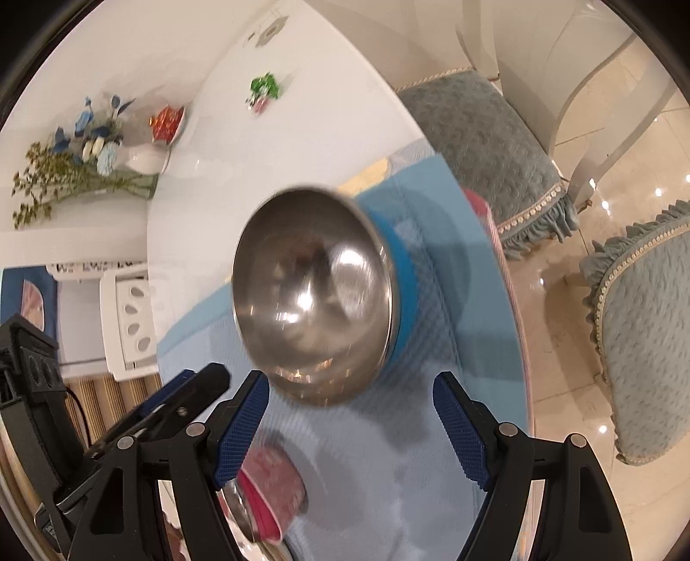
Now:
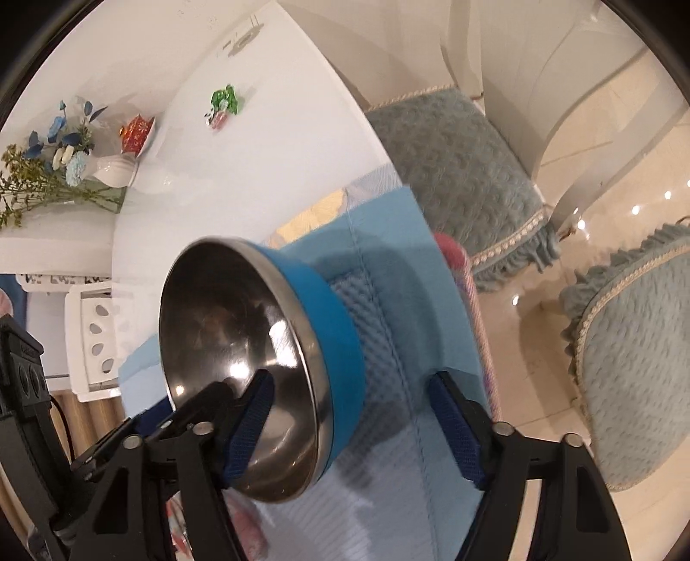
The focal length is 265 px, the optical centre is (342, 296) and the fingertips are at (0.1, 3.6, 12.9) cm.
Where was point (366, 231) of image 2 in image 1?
[411, 190]
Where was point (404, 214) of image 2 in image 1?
[440, 177]
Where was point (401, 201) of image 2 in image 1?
[437, 166]
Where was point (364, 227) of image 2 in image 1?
[408, 187]
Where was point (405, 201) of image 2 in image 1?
[440, 166]
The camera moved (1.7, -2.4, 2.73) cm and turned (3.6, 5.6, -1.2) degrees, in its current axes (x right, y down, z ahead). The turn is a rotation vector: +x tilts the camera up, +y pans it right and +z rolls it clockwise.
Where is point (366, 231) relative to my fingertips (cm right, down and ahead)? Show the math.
Same point in image 1: (411, 190)
Lens distortion: too large to triangulate
Depth by eye ≈ 13.7 cm
Right of the camera ≈ 1.3 cm
Down from the camera ≈ -3.5 cm
Offset = (right, down, depth) - fingertips = (1.3, -3.5, 13.7) - (0.1, 3.6, 12.9) = (1.2, -7.1, 0.8) cm
Between the fingers? no
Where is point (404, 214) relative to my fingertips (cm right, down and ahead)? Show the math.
Same point in image 1: (440, 177)
Lens distortion: too large to triangulate
Depth by eye ≈ 12.8 cm
Right of the camera ≈ 3.2 cm
Down from the camera ≈ -4.2 cm
Offset = (right, down, depth) - fingertips = (3.2, -4.2, 12.8) - (0.1, 3.6, 12.9) = (3.1, -7.8, -0.1) cm
Between the fingers? no
